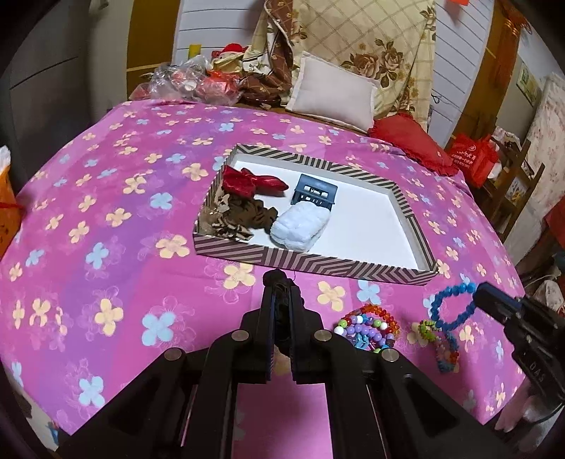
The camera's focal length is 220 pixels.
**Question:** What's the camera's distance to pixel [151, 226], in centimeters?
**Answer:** Roughly 25.4 cm.

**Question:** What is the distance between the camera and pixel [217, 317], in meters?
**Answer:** Roughly 0.200 m.

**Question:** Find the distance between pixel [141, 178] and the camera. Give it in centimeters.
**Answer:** Roughly 31.0 cm.

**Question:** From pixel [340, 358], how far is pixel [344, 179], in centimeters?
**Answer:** Roughly 39.2 cm.

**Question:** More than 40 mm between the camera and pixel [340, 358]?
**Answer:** Yes.

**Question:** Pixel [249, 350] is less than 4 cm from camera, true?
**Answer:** No.

